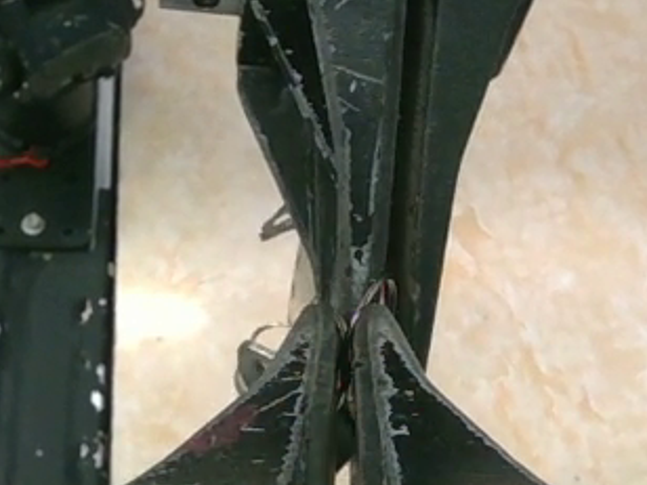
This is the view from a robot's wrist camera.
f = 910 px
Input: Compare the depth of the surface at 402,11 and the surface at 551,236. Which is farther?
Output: surface at 551,236
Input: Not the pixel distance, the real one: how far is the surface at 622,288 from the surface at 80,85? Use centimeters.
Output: 39.7
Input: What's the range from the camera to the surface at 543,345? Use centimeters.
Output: 61.4
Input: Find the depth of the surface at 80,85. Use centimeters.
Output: 54.2
